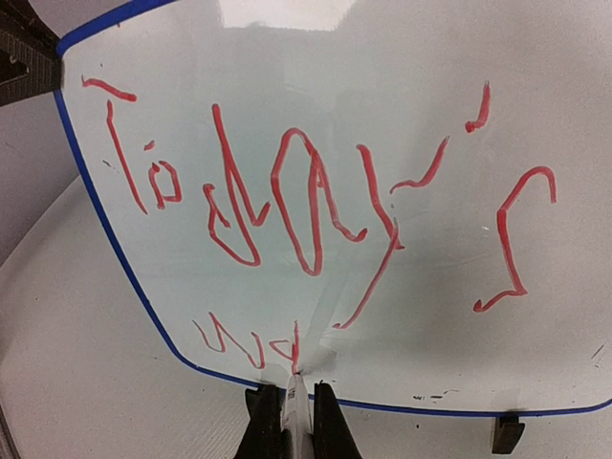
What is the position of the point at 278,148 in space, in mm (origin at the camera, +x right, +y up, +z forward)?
(-6, 26, 98)

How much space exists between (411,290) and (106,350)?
0.272m

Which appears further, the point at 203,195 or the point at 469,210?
the point at 203,195

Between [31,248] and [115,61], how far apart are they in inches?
17.10

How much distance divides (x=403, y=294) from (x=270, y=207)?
0.059 metres

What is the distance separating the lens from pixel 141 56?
89 millimetres

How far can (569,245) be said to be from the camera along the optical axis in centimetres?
8.6

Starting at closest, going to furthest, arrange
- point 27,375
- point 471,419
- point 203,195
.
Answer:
point 203,195
point 471,419
point 27,375

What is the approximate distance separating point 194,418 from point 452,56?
25.6 cm

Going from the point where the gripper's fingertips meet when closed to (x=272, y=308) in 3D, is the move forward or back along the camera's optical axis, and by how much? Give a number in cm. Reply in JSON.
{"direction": "forward", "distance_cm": 5.0}

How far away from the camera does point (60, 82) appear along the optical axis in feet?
0.335

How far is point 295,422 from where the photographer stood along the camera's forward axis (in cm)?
7.6

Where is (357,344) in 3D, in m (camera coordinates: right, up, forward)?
(0.027, -0.051, 0.144)

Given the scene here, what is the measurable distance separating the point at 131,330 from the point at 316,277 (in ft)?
0.719

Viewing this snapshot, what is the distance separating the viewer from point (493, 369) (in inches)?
5.17

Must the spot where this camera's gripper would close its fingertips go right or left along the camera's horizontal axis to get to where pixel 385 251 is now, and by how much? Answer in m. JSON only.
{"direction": "right", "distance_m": 0.028}

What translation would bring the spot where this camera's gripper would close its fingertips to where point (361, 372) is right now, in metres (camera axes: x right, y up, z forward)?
(0.030, -0.020, 0.063)

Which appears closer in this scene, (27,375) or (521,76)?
(521,76)

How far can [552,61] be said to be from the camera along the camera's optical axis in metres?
0.059

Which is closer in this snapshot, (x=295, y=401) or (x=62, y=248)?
(x=295, y=401)

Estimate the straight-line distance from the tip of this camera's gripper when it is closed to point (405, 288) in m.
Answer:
0.054

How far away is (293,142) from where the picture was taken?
96 mm

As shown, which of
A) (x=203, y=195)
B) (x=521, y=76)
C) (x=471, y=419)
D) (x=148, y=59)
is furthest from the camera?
(x=471, y=419)

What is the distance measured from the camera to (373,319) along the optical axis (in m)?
0.131

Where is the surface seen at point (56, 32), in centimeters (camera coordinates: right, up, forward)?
(-34.6, 28.7, 32.3)

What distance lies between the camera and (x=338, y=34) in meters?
0.074

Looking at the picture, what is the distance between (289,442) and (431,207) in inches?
3.05
